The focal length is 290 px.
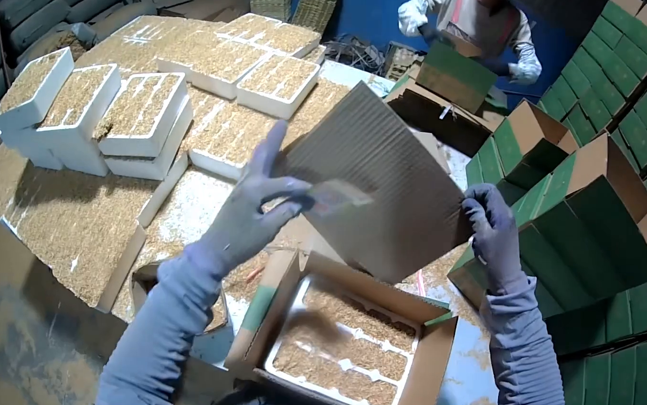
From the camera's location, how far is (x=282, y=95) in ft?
2.648

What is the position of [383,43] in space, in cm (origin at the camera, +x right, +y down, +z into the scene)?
(58.6, -160.6, 259.8)

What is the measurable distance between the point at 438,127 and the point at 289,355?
2.800ft

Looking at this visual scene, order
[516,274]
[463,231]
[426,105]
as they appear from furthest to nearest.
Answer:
[426,105]
[463,231]
[516,274]

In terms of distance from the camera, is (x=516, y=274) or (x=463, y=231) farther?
(x=463, y=231)

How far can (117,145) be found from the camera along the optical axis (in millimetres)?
565

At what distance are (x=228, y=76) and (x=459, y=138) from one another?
79.5 centimetres

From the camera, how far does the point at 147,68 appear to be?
909 millimetres

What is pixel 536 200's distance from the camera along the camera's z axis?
490 millimetres

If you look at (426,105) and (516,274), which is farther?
(426,105)

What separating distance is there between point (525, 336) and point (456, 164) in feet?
2.721

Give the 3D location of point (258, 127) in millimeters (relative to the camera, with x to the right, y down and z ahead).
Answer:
(-190, -218, 821)

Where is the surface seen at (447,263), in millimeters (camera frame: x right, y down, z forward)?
(349, 171, 765)

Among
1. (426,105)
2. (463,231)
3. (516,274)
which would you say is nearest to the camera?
(516,274)

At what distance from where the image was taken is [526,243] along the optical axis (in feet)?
1.605

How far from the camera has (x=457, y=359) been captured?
0.643 m

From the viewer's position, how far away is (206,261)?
27.5 centimetres

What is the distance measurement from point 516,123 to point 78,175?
4.225ft

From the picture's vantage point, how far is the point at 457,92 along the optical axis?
90.6 cm

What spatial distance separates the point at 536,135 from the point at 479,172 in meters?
0.279

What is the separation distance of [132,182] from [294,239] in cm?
45.8

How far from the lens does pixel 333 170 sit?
1.140 feet
